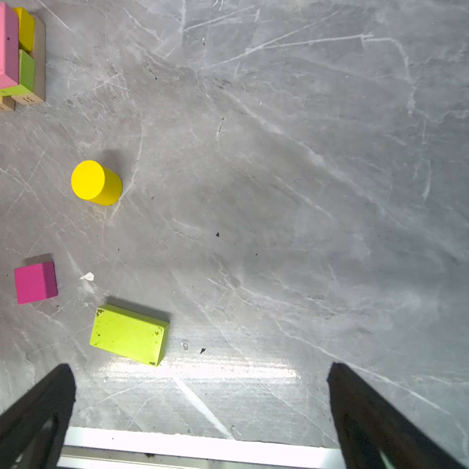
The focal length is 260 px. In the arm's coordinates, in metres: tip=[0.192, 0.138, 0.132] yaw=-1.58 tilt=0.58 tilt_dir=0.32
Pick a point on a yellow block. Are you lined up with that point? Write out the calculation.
Yellow block: at (24, 26)
Spot straight below the gripper: (228, 306)
Gap right in the image: about -0.179 m
Gap up in the image: about 0.232 m
Image right, in the arm's axes = (cos(yaw), sin(yaw)) = (cos(-1.58), sin(-1.58)) = (-0.009, -1.000)
Image up, in the arm's axes = (-sin(yaw), cos(yaw)) = (1.000, -0.009)
Move = gap right * image right + gap up * image up = -0.179 * (-0.009, -1.000) + 0.232 * (1.000, -0.009) = (0.234, 0.177) m
New position = tip + move = (0.192, 0.138) + (0.234, 0.177) = (0.426, 0.315) m
Length of the move = sqrt(0.234^2 + 0.177^2) = 0.293 m
Lined up (within 0.02 m)? 0.293 >= 0.02, so no
